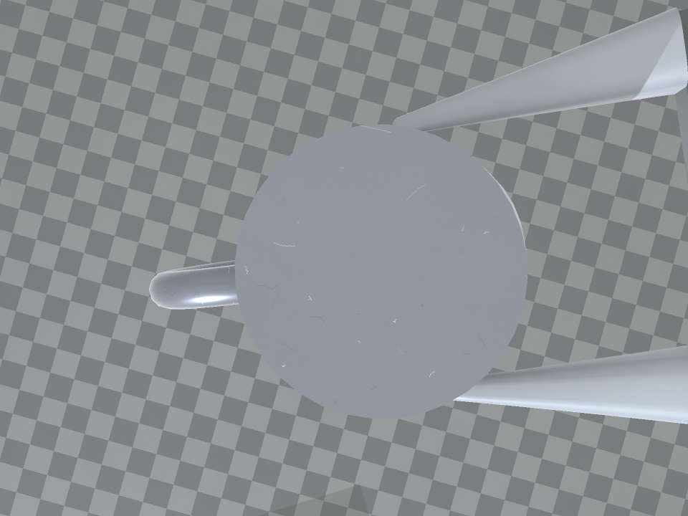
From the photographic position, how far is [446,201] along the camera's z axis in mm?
250

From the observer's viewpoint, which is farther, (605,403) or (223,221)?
(223,221)

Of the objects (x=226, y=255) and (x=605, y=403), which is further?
(x=226, y=255)

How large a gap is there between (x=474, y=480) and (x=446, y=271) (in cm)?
27.7

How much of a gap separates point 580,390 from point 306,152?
97 millimetres

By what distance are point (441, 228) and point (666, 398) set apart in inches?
3.09

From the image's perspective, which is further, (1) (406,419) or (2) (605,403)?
(1) (406,419)

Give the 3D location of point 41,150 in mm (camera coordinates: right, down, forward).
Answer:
(-138, -49, 508)

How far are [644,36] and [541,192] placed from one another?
235mm

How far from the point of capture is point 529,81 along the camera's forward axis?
286 millimetres

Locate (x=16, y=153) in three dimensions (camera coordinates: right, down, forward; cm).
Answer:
(-14.9, -4.7, 50.8)

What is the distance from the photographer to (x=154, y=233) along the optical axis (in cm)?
50.8

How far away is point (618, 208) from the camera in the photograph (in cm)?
50.9

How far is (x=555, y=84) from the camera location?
0.284 metres

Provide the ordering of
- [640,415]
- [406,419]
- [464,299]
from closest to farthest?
[464,299]
[640,415]
[406,419]

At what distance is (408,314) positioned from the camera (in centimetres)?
25.3

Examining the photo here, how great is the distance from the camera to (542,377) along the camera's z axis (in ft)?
0.957

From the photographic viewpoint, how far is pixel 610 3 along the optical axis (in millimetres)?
510

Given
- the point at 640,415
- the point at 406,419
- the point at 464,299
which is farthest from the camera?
the point at 406,419

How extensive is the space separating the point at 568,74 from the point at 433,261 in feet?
0.223

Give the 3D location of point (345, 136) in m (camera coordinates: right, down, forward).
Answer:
(0.000, -0.028, 0.253)

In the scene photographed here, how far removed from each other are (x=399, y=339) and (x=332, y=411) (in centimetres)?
26.0

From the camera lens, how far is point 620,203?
50.9 cm
